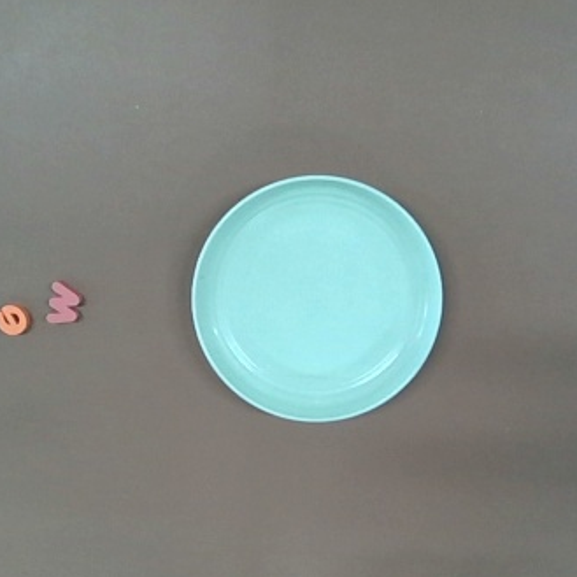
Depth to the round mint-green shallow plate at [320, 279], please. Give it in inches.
It's 21.8 in away.
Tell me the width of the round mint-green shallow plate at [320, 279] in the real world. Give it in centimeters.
19.8 cm wide.
